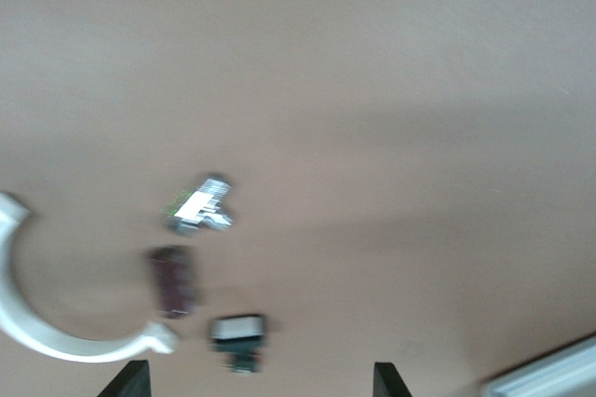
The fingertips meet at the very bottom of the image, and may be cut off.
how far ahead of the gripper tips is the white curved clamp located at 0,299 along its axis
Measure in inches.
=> roughly 6.7 in
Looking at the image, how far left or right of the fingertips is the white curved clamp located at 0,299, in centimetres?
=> left: 24.3 cm
